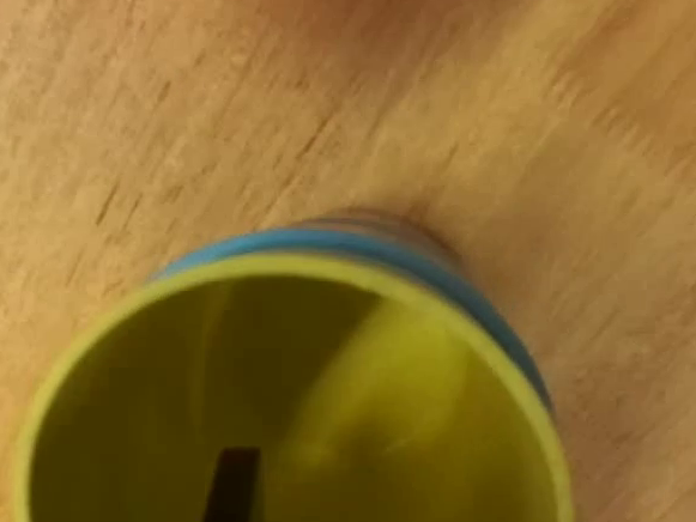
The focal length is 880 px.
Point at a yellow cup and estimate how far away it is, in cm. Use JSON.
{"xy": [296, 354], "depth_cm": 21.2}
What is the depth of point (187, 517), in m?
0.174
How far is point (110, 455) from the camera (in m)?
0.157
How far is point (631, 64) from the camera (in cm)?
19.0
